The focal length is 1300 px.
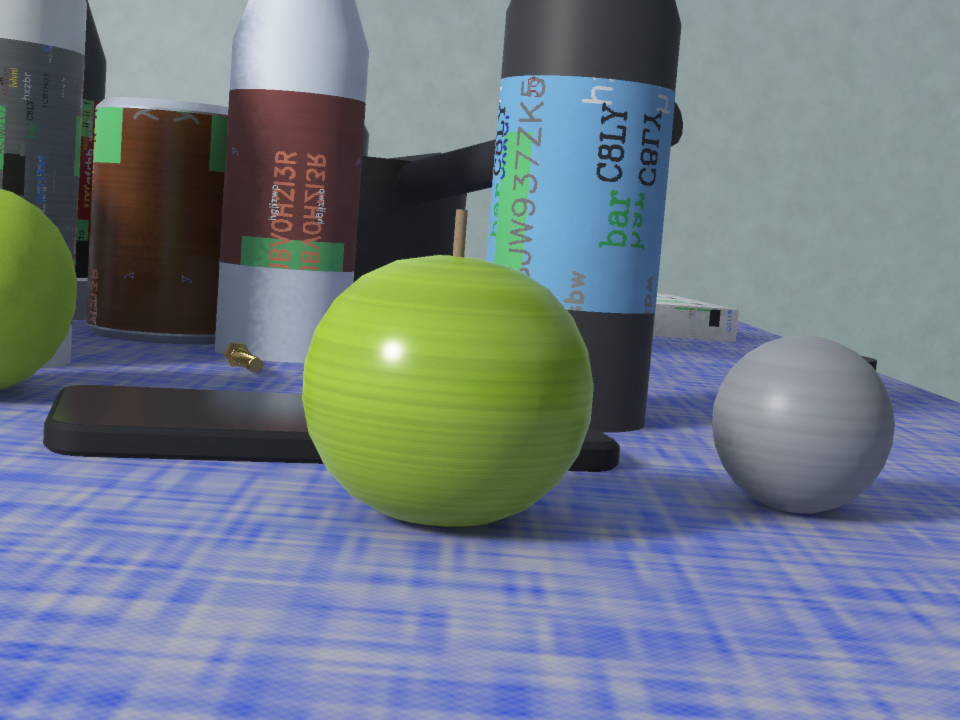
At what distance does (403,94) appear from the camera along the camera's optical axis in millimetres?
3854

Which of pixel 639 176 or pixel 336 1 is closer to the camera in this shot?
pixel 639 176

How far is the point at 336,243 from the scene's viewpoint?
0.567 meters

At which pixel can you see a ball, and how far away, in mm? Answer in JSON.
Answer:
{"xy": [803, 424], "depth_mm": 305}

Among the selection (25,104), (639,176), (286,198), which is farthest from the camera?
(286,198)

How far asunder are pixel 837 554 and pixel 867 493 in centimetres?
8.1

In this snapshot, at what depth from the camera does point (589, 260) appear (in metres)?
0.425

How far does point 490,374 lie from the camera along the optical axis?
0.255 metres

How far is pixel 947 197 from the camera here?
4.016m

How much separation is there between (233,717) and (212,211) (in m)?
0.452

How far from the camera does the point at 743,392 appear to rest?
0.315m

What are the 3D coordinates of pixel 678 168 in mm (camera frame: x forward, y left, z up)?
(3941, -600, 579)

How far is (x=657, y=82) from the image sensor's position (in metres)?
0.427

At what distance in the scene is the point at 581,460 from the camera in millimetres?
358

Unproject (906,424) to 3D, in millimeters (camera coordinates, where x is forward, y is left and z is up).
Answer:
(517, -169, -26)

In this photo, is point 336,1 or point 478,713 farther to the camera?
point 336,1

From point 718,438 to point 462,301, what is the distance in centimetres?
9.4

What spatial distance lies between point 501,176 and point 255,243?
0.519 feet
